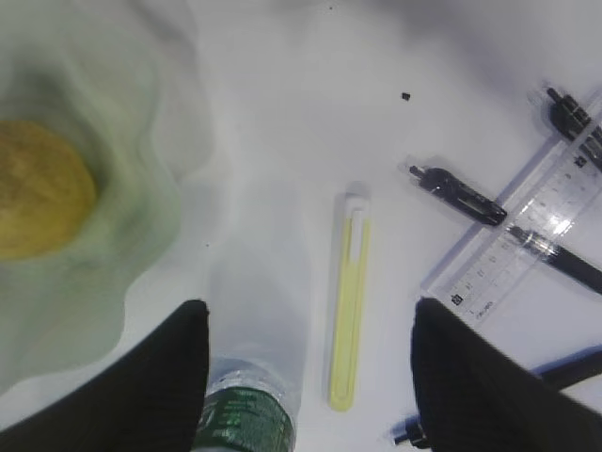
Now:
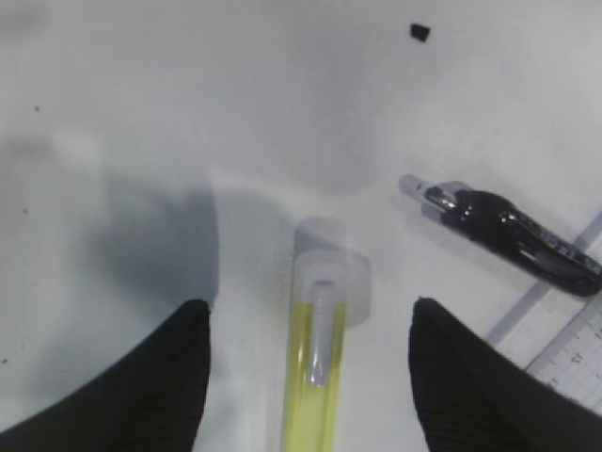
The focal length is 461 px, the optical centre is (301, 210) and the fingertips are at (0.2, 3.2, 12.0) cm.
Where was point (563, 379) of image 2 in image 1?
[486, 271]
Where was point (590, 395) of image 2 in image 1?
[500, 289]
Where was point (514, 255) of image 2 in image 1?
[457, 204]
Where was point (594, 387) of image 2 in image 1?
[504, 281]
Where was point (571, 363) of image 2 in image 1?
[489, 261]
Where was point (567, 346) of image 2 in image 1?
[486, 251]
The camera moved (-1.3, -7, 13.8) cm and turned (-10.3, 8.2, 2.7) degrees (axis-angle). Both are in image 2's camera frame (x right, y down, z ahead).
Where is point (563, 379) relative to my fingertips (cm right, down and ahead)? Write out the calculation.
Same point in image 1: (486, 271)
Lens distortion: small
Without the rotation = (486, 271) rotated by (10.3, -8.2, -2.7) degrees = (413, 180)
Shift in y = 180 - 379 = -199 px
Pixels from centre = 180 - 210 = -30 px
Depth = (focal length * move down - pixels from centre * move ahead) / shift = (461 * (-7) - (-30) * 13.8) / (-199) = (-3227 - (-414)) / (-199) = -2813 / (-199) = 14.1 cm
Right of the camera = (x - centre x) * depth / focal length = (563 - 301) * 14.1 / 461 = 8.0 cm
Down from the camera = (y - centre y) * depth / focal length = (379 - 210) * 14.1 / 461 = 5.2 cm
From the fingertips = (right, down, depth) - fingertips = (8.0, 5.2, 14.1) - (0.2, 3.2, 12.0) = (7.8, 2.0, 2.1) cm
Between the fingers? no
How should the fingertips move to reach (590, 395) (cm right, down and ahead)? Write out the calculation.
Same point in image 1: (500, 289)
Lens distortion: small
Without the rotation = (500, 289) rotated by (10.3, -8.2, -2.7) degrees = (425, 196)
Shift in y = 196 - 395 = -199 px
Pixels from centre = 196 - 210 = -14 px
Depth = (focal length * move down - pixels from centre * move ahead) / shift = (461 * (-7) - (-14) * 13.8) / (-199) = (-3227 - (-193.2)) / (-199) = -3033.8 / (-199) = 15.2 cm
Right of the camera ~ 9.4 cm
Down from the camera ~ 6.0 cm
From the fingertips = (right, down, depth) - fingertips = (9.4, 6.0, 15.2) - (0.2, 3.2, 12.0) = (9.2, 2.8, 3.2) cm
Between the fingers? no
